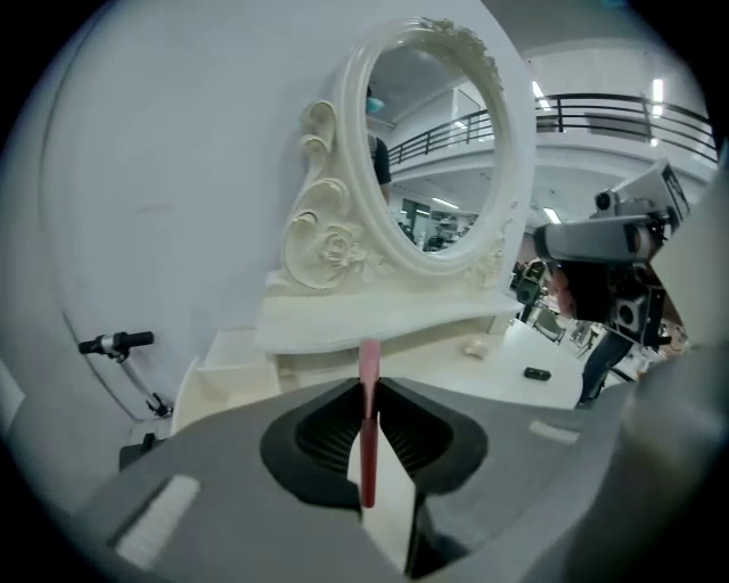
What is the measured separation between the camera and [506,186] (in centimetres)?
38.6

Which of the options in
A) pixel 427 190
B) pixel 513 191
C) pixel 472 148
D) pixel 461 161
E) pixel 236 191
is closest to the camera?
pixel 236 191

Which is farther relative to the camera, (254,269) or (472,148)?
(472,148)

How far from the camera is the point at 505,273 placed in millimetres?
670

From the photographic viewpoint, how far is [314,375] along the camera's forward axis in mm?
259

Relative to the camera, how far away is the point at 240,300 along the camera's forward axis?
28.8 cm

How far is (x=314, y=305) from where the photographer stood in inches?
11.14

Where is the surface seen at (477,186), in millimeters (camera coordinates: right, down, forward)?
(2389, -2298, 2956)

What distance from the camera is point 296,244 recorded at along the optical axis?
10.18 inches

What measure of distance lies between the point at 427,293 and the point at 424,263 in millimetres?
90

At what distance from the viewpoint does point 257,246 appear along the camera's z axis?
0.885 feet

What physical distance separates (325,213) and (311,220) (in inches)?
1.01

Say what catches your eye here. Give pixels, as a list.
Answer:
- thin pink makeup stick [368, 428]

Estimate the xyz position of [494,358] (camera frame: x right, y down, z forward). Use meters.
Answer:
(0.315, 0.160, 0.349)

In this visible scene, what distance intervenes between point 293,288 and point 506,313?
1.762ft

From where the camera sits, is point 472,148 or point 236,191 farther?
point 472,148

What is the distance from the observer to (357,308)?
30.2 cm

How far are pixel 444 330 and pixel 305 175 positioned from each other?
0.476 meters
